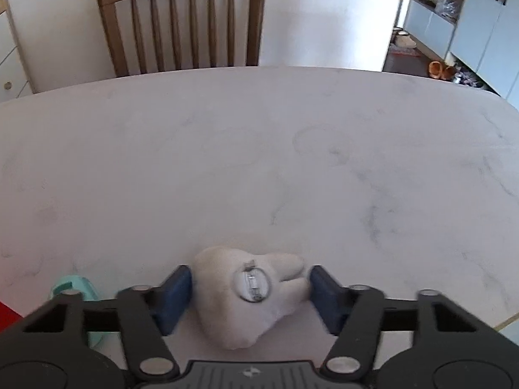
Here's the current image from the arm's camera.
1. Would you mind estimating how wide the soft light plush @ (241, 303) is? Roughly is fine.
5 centimetres
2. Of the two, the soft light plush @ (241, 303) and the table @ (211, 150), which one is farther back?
The table
